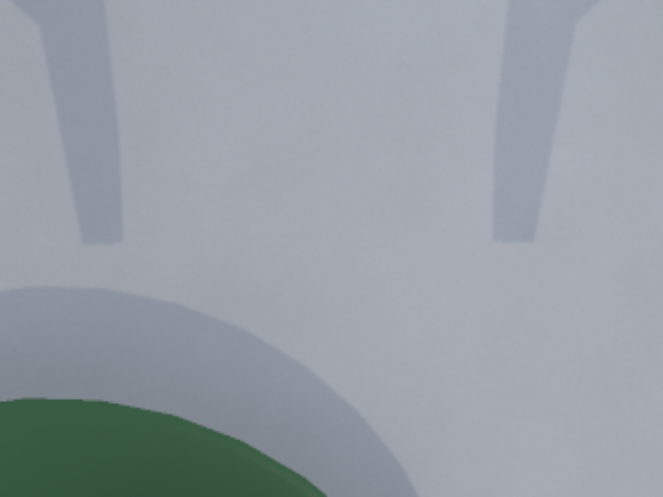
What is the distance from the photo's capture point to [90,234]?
0.835 feet

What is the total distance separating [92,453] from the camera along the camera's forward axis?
9.73 inches

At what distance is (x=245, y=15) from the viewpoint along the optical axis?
24.7cm

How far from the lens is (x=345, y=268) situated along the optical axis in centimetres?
25.7

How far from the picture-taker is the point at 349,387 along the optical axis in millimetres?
262

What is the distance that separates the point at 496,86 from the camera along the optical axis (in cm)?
25.1

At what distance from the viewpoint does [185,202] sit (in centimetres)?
25.4

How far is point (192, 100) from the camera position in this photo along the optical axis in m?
0.250
